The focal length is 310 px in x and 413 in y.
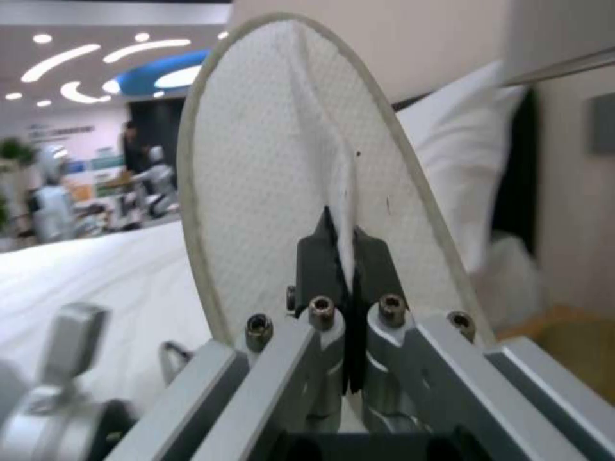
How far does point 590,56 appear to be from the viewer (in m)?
0.313

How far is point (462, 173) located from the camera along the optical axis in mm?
714

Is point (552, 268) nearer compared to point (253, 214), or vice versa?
point (253, 214)

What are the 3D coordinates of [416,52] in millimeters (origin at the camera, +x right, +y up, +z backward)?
(376, 462, -1062)

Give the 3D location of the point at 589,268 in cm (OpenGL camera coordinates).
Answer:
(63.6, -6.1, -69.4)

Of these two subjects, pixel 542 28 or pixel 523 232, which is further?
pixel 523 232

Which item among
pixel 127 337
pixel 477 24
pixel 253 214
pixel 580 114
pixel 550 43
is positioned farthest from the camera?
pixel 477 24

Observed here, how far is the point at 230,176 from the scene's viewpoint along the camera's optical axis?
162 millimetres

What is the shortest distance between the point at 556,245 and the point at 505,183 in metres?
0.163

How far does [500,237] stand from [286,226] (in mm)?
770

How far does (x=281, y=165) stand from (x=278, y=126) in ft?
0.057

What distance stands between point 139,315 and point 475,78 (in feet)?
2.805

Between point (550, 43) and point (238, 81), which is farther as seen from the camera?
point (550, 43)

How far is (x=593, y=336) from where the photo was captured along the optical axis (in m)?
0.512

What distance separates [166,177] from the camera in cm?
434.5

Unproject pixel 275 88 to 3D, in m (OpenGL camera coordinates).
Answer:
(-0.017, 0.060, -0.173)

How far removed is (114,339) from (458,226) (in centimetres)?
70.0

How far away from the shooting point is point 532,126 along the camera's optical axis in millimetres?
738

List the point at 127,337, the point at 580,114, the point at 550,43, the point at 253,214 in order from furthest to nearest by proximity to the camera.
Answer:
the point at 580,114 → the point at 127,337 → the point at 550,43 → the point at 253,214

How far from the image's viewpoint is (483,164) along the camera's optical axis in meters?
0.713

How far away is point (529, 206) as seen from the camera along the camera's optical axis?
76.2 cm

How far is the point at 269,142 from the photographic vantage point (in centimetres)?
16.8

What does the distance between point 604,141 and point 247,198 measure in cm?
82.1
